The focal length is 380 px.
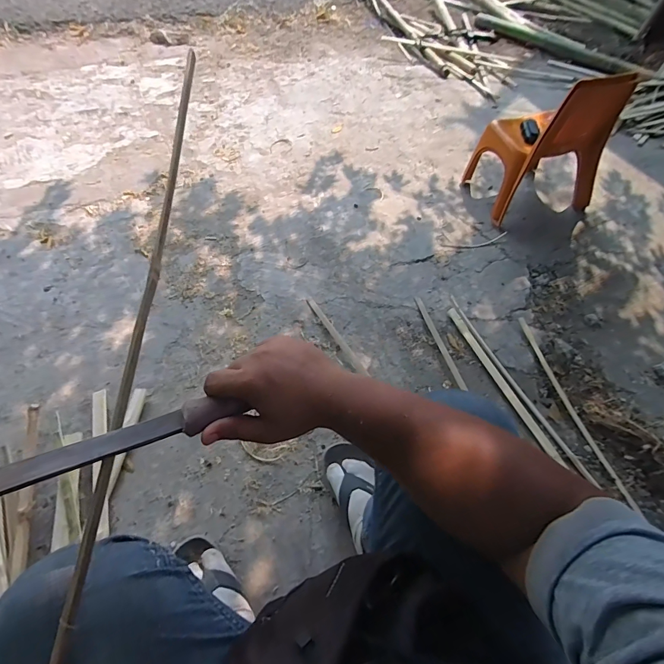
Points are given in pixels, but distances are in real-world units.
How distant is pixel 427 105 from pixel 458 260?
47.43 inches

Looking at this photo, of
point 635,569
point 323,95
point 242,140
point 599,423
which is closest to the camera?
point 635,569

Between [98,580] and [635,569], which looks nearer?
[635,569]

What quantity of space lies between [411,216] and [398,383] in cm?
68.9

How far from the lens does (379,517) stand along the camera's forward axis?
1.481 feet

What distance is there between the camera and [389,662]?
286 millimetres

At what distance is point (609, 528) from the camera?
28.4 cm

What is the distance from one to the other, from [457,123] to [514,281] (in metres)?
1.11

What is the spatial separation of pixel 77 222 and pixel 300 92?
53.15 inches

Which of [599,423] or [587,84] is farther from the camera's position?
[587,84]

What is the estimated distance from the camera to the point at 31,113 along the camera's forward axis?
5.992 ft

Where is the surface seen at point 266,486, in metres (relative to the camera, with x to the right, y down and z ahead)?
(-0.140, 0.330, 0.809)

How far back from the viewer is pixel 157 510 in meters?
0.76

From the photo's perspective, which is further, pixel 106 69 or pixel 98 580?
pixel 106 69

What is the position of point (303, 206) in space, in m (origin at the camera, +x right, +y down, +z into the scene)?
(-0.105, -0.457, 1.389)

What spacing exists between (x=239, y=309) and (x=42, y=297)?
0.56 meters

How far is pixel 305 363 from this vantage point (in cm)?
36.3

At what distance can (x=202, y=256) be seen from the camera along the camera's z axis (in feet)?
3.97

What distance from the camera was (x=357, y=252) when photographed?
1.26 m

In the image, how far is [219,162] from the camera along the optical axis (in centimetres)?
156.0

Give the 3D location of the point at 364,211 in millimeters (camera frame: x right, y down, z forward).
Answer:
(118, -438, 1383)

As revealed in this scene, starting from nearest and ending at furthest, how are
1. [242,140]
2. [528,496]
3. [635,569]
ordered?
[635,569]
[528,496]
[242,140]

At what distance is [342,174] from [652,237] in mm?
1250
